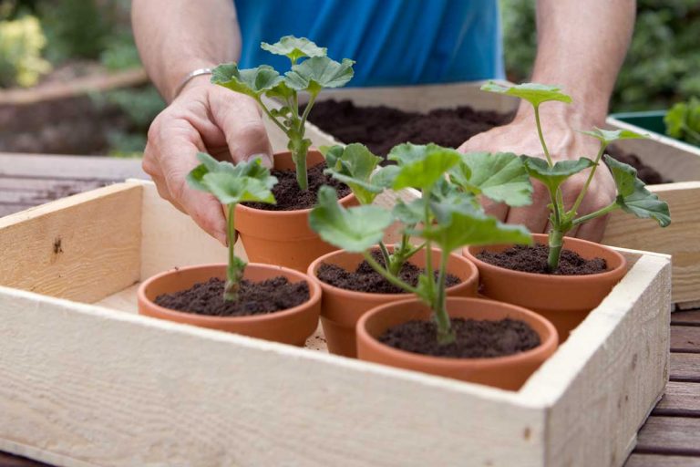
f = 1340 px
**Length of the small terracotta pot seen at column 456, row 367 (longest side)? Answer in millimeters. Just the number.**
108

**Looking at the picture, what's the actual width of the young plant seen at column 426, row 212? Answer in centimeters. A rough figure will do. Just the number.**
12

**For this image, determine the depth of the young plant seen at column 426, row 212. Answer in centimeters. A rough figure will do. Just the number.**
73

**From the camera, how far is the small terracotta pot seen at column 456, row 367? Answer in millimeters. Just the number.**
717

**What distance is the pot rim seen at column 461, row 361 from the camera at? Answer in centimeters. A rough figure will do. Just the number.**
72

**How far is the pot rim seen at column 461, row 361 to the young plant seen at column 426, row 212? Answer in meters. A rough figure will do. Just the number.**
0.08

